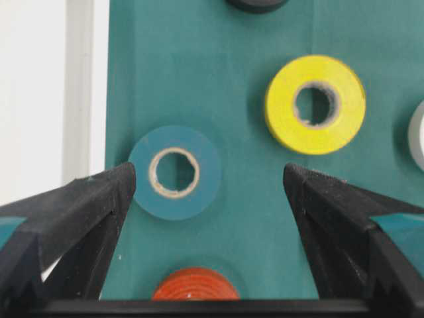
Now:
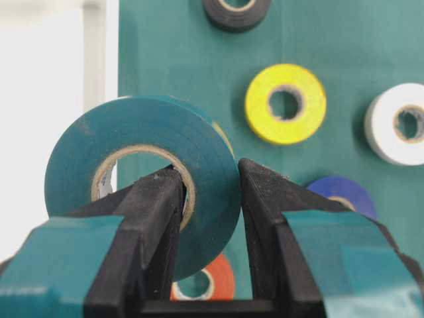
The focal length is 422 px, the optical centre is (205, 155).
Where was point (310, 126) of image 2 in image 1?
[345, 134]
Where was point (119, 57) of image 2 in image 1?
[111, 38]
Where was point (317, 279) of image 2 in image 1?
on the gripper
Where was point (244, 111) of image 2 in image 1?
[264, 112]
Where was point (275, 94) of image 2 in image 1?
[303, 92]
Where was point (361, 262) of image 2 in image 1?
on the gripper
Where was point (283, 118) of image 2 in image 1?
[312, 122]
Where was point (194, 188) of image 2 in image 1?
moved
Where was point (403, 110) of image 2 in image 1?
out of view
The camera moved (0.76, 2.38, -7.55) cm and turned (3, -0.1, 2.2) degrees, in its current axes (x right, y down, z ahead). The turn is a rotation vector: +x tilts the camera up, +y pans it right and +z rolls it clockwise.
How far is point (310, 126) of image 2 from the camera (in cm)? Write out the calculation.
Same point in image 1: (345, 134)
Lens distortion: small
With the camera's turn undone = (345, 134) rotated by (-3, 0.1, -2.2) degrees = (345, 151)
Parallax in x = 345 - 310 = 35 px
Pixels from centre = 345 - 205 = 140 px
Depth = (focal length * move right - pixels from centre * move ahead) / parallax = (422 * 0.76 - 140 * (-7.55)) / 35 = (320.72 - (-1057)) / 35 = 1377.72 / 35 = 39.4 cm
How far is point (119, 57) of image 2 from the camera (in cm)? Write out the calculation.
Same point in image 1: (111, 38)
Lens distortion: small
With the camera's turn undone = (111, 38) rotated by (-3, 0.1, -2.2) degrees = (109, 65)
Parallax in x = 109 - 119 = -10 px
Pixels from centre = 109 - 205 = -96 px
Depth = (focal length * move right - pixels from centre * move ahead) / parallax = (422 * 0.76 - (-96) * (-7.55)) / (-10) = (320.72 - 724.8) / (-10) = -404.08 / (-10) = 40.4 cm
